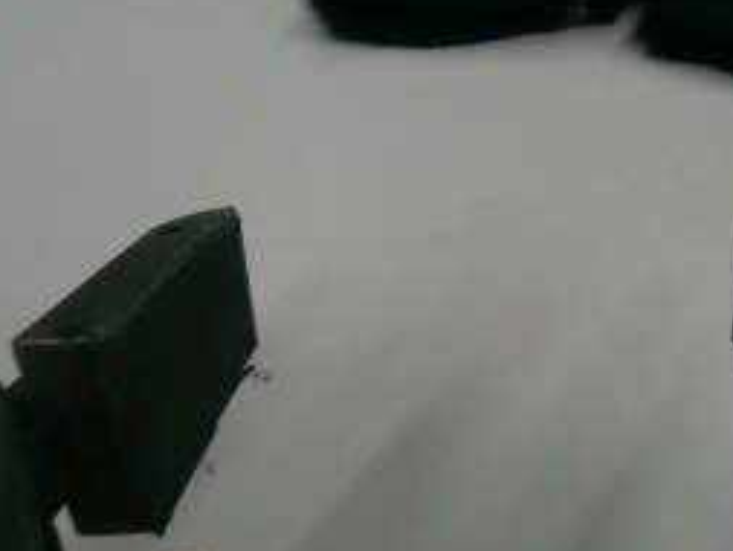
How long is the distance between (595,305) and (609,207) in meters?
0.033

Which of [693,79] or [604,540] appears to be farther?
[693,79]

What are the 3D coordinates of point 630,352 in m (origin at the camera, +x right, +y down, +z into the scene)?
(0.058, 0.017, 0.131)

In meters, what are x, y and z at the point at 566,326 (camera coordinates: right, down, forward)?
(0.045, 0.011, 0.137)

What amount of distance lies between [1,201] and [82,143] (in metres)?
0.026

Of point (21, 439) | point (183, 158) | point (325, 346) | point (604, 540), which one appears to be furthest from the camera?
point (183, 158)

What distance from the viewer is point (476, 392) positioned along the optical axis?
0.426ft

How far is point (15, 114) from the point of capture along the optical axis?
0.200 m

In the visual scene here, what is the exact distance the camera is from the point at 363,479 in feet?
0.398

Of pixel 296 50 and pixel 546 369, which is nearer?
pixel 546 369

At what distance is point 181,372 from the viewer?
0.278 feet

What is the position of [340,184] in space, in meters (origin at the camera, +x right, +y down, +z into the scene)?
(-0.006, -0.024, 0.171)

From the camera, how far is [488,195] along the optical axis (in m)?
0.164

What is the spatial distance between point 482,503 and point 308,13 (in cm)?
17.8

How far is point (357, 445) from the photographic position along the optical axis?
0.413 feet

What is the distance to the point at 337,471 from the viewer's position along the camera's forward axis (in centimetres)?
12.3

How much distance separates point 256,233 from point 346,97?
0.058 meters

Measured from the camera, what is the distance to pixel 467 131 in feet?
0.592

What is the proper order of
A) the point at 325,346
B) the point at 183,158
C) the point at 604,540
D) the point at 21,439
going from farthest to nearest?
the point at 183,158, the point at 325,346, the point at 604,540, the point at 21,439

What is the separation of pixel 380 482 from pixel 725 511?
0.066 m

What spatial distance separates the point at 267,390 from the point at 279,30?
0.135 meters

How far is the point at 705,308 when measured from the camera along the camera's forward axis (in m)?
0.136

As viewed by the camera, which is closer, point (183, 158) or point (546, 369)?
point (546, 369)
